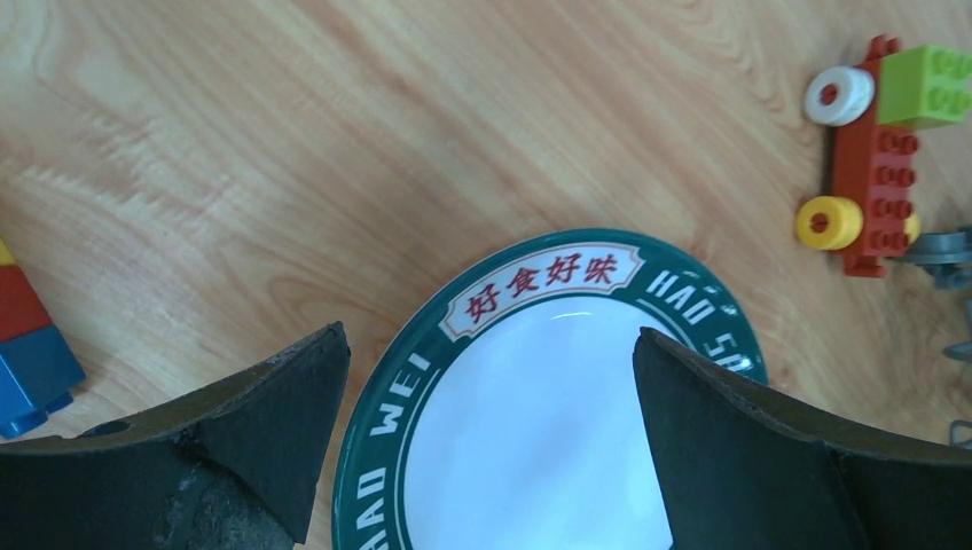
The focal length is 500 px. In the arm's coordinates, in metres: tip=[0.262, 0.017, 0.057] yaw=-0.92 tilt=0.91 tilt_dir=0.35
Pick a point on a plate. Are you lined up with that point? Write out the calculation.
Plate: pixel (498, 455)
Where the gripper would land if lowered straight down: (458, 324)
Offset right in the picture ≈ 0.023 m
Offset up in the picture ≈ -0.056 m
Picture right, in the arm's axes = (cos(yaw), sin(yaw)) = (cos(-0.92), sin(-0.92)) = (0.606, -0.796)
Picture up, in the arm's axes = (-sin(yaw), cos(yaw)) = (0.796, 0.606)
Move = offset right × picture right + offset up × picture up = 0.023 × (0.606, -0.796) + (-0.056) × (0.796, 0.606) = (-0.031, -0.052) m
Goal = tip + move = (0.262, 0.017) + (-0.031, -0.052) = (0.231, -0.035) m
Length of the move = √((-0.031)² + (-0.052)²) = 0.061 m
Lined up (within 0.02 m)? 0.061 ≥ 0.02, so no
